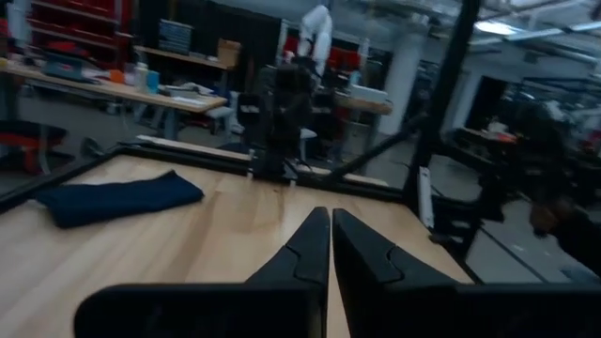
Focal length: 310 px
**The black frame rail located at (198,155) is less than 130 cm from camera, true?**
yes

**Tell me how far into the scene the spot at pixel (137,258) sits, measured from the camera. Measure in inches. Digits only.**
15.5

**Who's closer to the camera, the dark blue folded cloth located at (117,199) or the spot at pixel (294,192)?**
dark blue folded cloth located at (117,199)

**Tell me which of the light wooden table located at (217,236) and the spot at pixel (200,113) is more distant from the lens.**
spot at pixel (200,113)

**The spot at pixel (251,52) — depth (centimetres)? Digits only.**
417.0

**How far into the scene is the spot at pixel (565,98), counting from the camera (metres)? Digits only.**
4.532

